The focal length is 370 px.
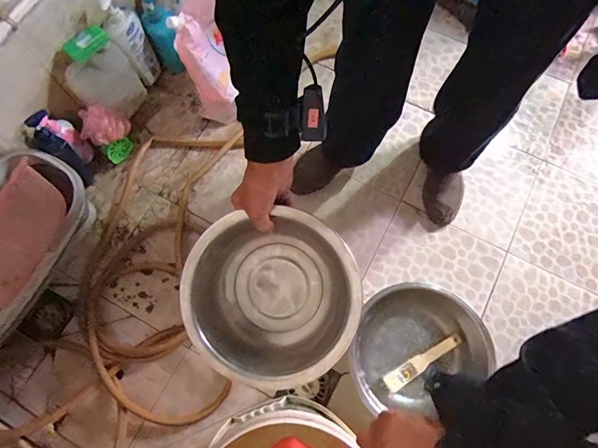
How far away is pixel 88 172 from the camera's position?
39.83 inches

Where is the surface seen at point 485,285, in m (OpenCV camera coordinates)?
(0.477, 0.158, 0.969)

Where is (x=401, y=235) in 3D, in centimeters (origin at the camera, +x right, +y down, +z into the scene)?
(27.4, 3.2, 101.1)

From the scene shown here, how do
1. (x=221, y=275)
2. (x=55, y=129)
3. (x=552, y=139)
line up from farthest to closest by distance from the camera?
(x=552, y=139) → (x=55, y=129) → (x=221, y=275)

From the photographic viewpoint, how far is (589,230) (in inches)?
40.12

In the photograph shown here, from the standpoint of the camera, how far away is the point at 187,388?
847 millimetres

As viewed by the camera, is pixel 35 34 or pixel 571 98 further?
pixel 571 98

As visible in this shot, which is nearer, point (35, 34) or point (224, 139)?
point (35, 34)

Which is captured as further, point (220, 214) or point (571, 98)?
point (571, 98)

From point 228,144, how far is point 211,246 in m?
0.53

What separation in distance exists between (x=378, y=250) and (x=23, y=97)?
3.102 ft

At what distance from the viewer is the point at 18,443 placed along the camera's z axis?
0.79m

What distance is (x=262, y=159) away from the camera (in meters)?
0.52

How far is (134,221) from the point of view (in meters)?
1.01

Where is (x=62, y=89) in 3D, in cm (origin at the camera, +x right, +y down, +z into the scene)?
(-62.3, -35.3, 96.1)

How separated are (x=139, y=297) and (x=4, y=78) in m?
0.58

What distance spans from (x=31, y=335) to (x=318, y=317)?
2.407 ft

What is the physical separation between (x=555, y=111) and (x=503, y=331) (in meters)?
0.69

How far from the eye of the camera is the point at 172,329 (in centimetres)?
90.1

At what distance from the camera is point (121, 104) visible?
1.00 meters

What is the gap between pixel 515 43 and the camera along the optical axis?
1.890 feet

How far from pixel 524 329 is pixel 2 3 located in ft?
4.47

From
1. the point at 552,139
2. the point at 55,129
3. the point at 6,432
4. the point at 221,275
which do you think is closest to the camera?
the point at 221,275
